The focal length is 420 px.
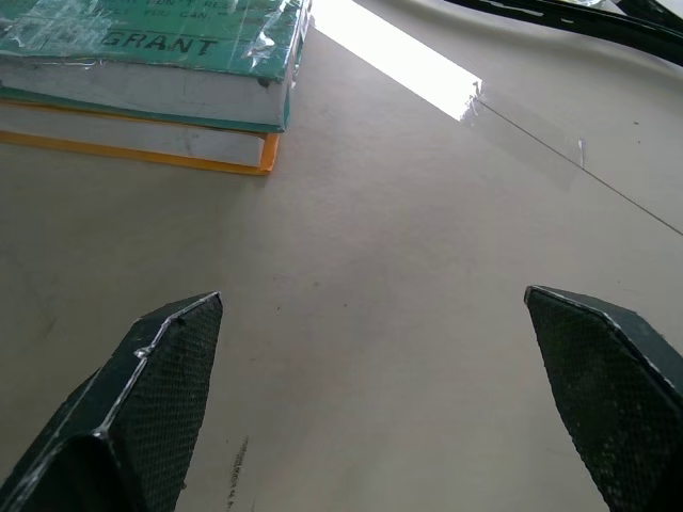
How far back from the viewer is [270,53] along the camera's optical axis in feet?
0.610

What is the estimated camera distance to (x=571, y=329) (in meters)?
0.081

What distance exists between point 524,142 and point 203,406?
10.20 inches

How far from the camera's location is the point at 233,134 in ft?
0.673

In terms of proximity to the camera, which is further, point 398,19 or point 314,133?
point 398,19

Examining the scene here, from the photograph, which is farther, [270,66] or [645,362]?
[270,66]

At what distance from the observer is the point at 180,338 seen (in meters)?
0.077

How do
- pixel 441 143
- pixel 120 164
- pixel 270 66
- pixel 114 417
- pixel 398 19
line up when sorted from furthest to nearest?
pixel 398 19
pixel 441 143
pixel 120 164
pixel 270 66
pixel 114 417

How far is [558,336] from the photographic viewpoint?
8.7 centimetres

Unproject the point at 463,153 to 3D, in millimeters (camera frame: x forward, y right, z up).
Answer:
(255, 77, 62)

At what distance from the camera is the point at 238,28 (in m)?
0.194

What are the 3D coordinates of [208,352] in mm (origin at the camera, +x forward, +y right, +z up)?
(91, -27, -21)

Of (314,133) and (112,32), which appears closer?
(112,32)

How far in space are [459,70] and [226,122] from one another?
0.192 meters

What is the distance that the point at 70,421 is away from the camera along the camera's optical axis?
57 millimetres

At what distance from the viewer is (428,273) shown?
19.9cm

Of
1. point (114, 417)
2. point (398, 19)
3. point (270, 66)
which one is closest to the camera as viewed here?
point (114, 417)

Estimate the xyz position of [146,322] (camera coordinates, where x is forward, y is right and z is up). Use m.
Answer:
(0.075, -0.034, -0.012)

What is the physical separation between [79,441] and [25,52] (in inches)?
7.42

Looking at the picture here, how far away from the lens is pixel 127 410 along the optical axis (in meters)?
0.060

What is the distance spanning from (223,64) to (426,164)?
12.3cm

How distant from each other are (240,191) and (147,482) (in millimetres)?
169

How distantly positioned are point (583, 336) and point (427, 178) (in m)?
0.170
